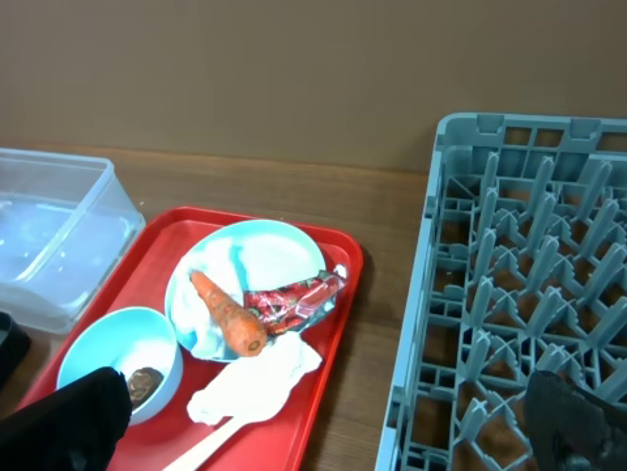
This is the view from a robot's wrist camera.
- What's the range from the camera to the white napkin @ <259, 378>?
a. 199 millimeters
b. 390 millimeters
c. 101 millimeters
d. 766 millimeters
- b.
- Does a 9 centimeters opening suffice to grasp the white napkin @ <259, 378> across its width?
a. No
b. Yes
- b.
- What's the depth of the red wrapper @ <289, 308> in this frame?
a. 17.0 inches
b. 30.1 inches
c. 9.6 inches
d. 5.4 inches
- a.
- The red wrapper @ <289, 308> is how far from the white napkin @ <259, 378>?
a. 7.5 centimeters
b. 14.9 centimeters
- a.
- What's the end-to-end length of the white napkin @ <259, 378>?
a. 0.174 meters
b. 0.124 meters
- b.
